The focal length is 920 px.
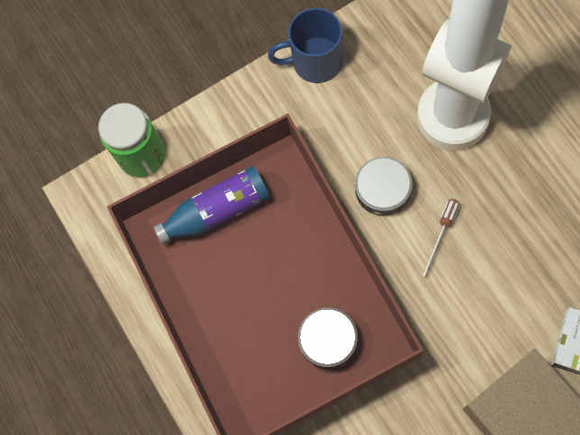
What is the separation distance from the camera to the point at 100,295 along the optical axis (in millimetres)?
2345

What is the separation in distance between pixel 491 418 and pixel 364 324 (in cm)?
22.5

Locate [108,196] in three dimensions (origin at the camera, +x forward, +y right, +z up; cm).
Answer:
(143.5, -28.2, 3.3)

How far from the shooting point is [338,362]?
51.09 inches

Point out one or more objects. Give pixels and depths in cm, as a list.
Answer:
- can (383, 186): 136.8 cm
- screwdriver (445, 223): 136.4 cm

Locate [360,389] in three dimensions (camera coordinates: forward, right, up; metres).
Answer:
(1.300, 0.099, -0.242)

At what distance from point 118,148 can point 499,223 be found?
571mm

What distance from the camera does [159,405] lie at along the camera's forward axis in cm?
225.4

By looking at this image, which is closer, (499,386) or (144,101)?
(499,386)

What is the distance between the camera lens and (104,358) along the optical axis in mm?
2298

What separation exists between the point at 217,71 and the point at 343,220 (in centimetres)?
125.7

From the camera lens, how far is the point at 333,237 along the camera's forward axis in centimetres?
138.5

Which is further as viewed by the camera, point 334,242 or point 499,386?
point 334,242

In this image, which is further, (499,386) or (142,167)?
(142,167)

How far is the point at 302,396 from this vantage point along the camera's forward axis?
4.335 ft

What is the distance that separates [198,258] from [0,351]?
1.14 m

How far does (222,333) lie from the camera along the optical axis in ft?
4.45

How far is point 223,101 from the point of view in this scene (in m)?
1.47
